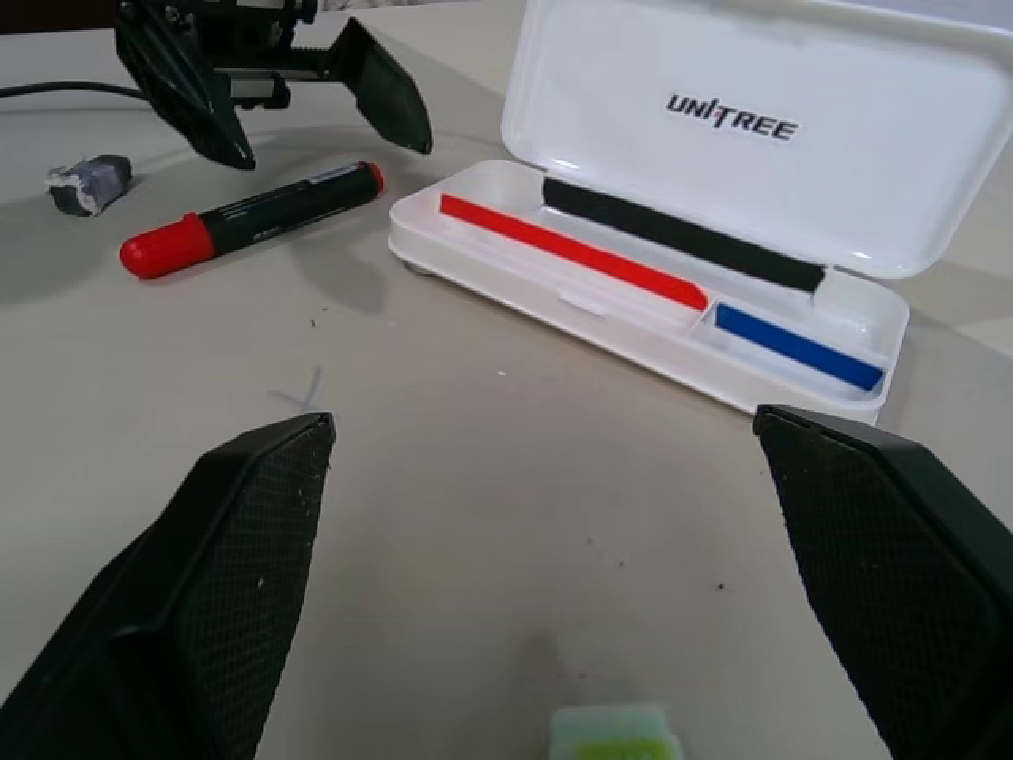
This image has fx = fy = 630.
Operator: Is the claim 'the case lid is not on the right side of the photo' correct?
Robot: No.
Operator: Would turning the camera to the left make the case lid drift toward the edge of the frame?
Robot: Yes.
